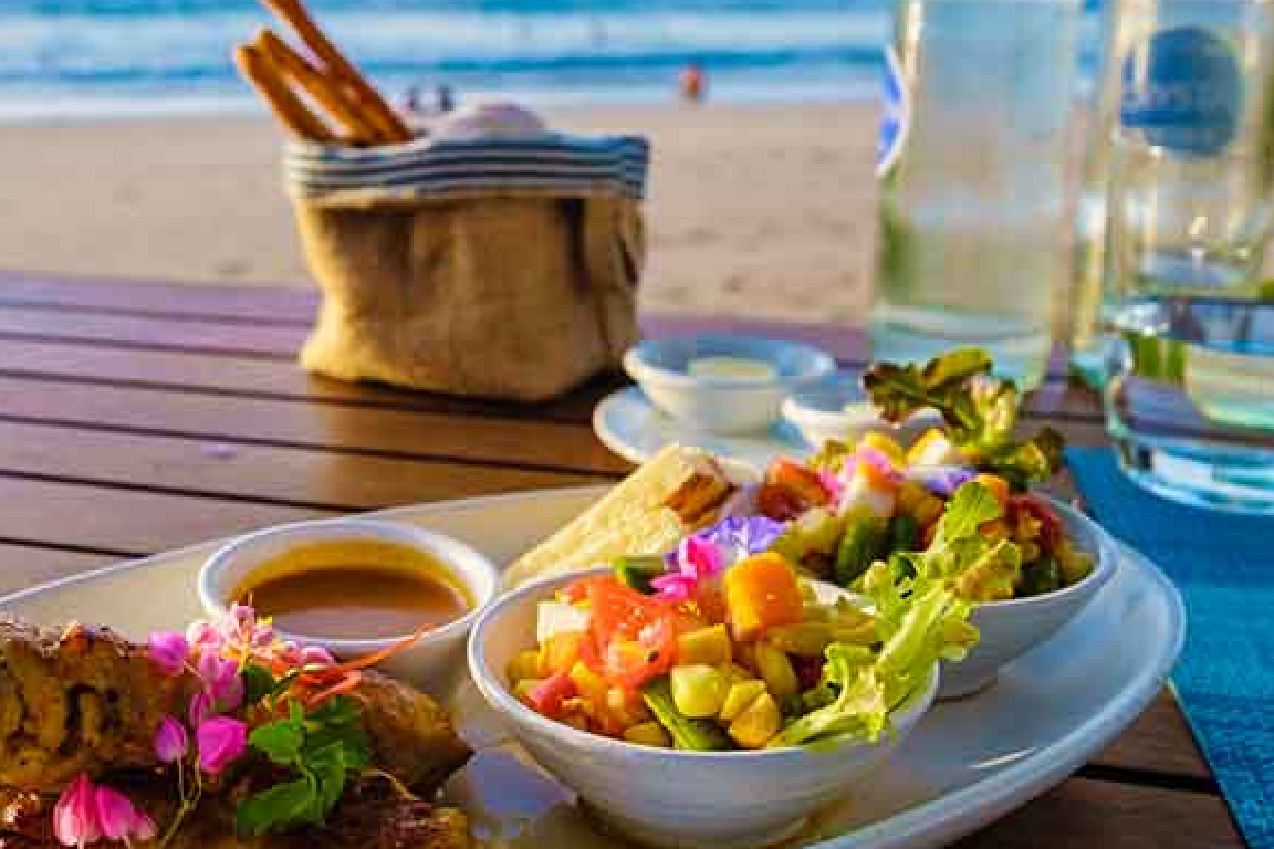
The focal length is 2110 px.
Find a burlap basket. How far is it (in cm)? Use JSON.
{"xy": [474, 259], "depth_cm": 81.0}
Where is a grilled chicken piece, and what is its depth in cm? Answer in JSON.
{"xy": [80, 706], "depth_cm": 42.5}
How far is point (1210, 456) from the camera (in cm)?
67.7
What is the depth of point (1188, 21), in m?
0.791
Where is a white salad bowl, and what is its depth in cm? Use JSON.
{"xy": [671, 774], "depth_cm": 42.5}
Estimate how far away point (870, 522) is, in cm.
52.1
